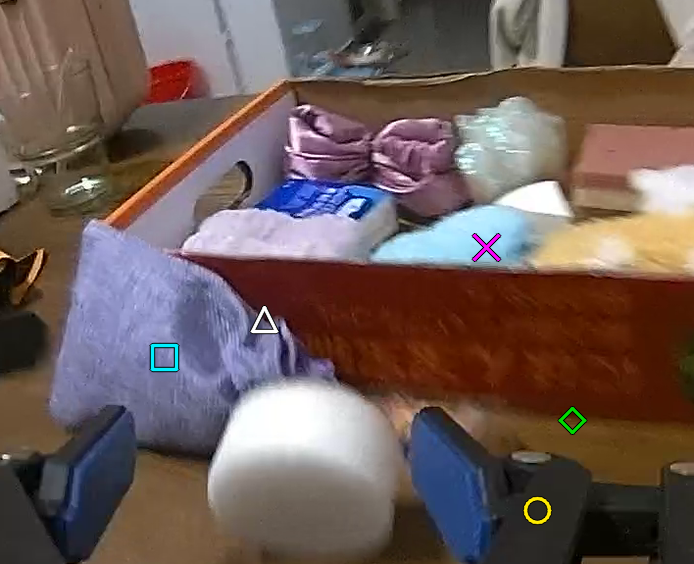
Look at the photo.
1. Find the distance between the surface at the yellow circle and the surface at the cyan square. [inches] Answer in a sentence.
From the surface at the yellow circle to the surface at the cyan square it is 8.3 inches.
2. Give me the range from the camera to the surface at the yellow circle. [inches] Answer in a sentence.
Looking through the camera, the surface at the yellow circle is about 3.4 inches away.
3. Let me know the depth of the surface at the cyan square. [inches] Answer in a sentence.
The surface at the cyan square lies at roughly 10.8 inches from the camera.
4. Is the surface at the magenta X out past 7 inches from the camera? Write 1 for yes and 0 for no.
1
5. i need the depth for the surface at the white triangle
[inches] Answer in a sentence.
The surface at the white triangle lies at roughly 11.6 inches from the camera.
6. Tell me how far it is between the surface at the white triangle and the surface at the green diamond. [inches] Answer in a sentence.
The surface at the white triangle and the surface at the green diamond sit about 5.1 inches from each other.
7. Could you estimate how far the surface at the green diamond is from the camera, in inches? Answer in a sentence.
Relative to the camera, the surface at the green diamond sits at a depth of 10.7 inches.
